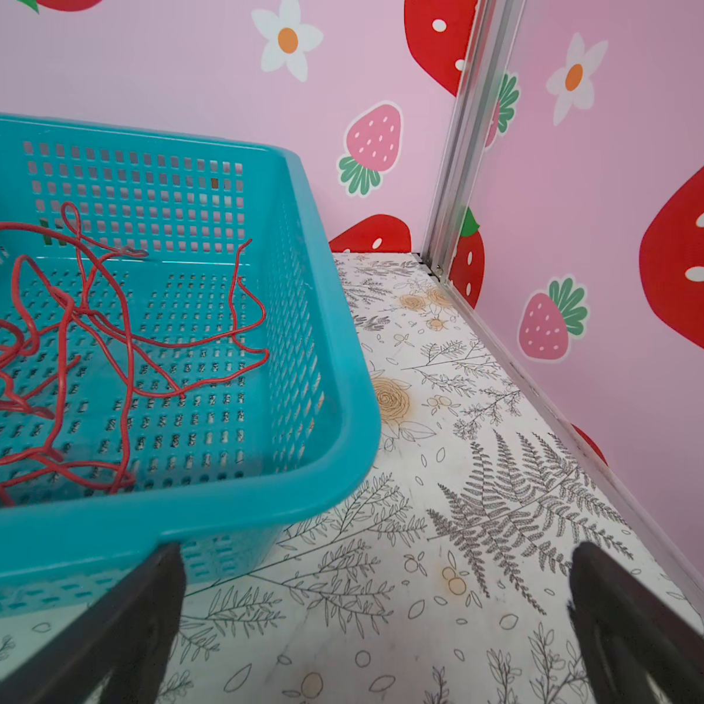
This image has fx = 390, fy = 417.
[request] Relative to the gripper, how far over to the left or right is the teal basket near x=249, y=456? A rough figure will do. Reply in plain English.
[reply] Around 72 millimeters left.
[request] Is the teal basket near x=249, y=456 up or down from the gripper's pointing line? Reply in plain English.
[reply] Move down.
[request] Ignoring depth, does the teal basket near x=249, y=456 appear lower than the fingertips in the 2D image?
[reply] No.
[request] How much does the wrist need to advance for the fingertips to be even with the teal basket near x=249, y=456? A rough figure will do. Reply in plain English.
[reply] The teal basket near x=249, y=456 is 114 millimeters ahead.
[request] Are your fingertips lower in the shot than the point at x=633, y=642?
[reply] No.
